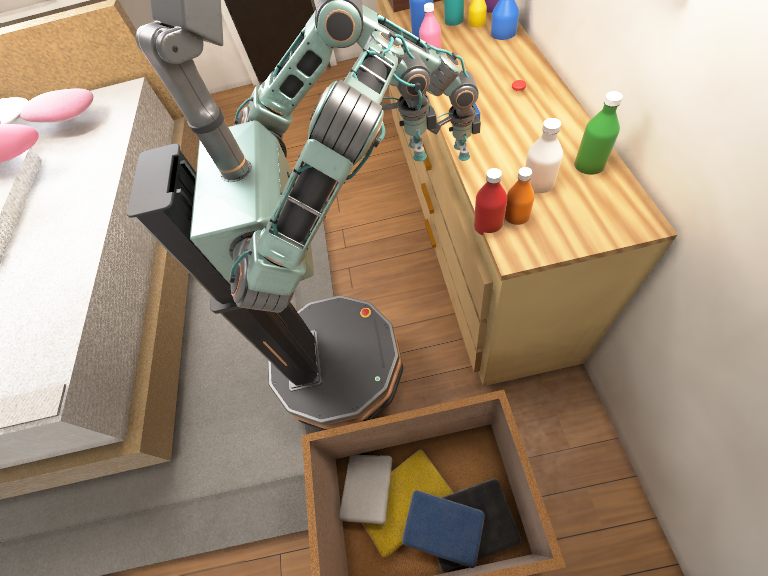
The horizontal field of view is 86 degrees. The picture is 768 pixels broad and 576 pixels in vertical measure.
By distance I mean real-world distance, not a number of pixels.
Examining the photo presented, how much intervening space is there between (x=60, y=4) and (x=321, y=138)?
9.905 ft

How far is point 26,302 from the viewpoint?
5.494 ft

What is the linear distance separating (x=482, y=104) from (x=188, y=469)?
1885 mm

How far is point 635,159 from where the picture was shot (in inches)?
44.58

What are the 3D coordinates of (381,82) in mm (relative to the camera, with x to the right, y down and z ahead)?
(-4, -353, 704)

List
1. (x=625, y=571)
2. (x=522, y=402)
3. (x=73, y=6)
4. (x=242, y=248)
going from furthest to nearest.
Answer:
(x=73, y=6), (x=522, y=402), (x=625, y=571), (x=242, y=248)

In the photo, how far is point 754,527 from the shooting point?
1011 mm

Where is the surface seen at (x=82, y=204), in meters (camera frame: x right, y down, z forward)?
(-1.434, -0.397, 1.950)

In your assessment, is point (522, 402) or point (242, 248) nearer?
point (242, 248)

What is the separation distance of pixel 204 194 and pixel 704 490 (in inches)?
60.43

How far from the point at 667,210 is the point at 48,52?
3140 millimetres

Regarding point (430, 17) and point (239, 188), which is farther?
point (430, 17)

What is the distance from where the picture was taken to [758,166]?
78.2 cm

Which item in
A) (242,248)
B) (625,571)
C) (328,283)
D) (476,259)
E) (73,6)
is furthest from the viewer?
(73,6)

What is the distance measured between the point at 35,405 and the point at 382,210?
179.0 centimetres

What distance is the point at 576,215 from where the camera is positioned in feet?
3.65

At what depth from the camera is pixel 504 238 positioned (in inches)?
43.63

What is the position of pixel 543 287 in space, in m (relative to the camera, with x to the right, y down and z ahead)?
(0.444, -0.001, 1.143)

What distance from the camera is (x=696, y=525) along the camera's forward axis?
4.094 ft

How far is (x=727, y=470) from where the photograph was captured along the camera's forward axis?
105.9cm

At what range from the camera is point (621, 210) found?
3.610 feet

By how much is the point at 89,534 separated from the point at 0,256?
1264 millimetres

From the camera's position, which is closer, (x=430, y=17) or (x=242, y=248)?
(x=242, y=248)
